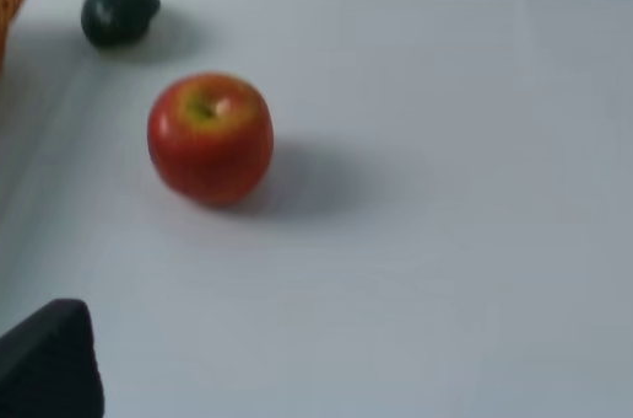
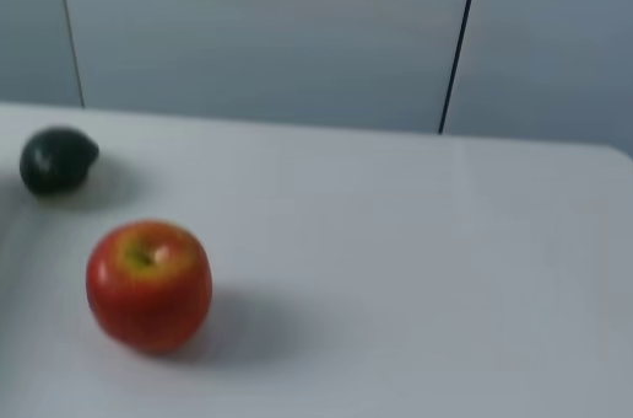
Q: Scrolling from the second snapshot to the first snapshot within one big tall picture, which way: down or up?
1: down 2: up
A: 1
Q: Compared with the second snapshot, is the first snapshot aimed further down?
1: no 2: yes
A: 2
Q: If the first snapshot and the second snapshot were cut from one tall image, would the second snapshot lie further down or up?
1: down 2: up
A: 2
